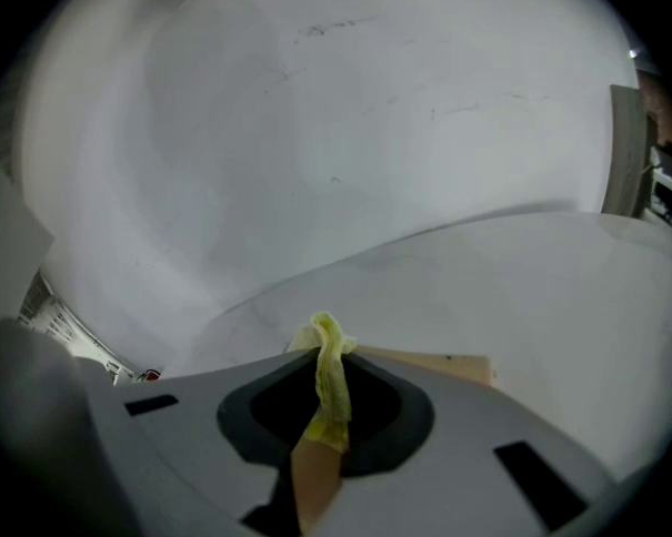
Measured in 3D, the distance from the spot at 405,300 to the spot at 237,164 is 27.6 cm.
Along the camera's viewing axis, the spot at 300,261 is 28.4 cm out.
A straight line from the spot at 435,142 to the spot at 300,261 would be 27.3 cm long.
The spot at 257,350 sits 21.7 cm from the camera.
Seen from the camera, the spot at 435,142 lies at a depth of 17.2 cm.
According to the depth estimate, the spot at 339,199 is 22.2 cm from the camera.
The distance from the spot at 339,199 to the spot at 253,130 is 14.5 cm.
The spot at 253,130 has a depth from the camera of 15.9 cm.
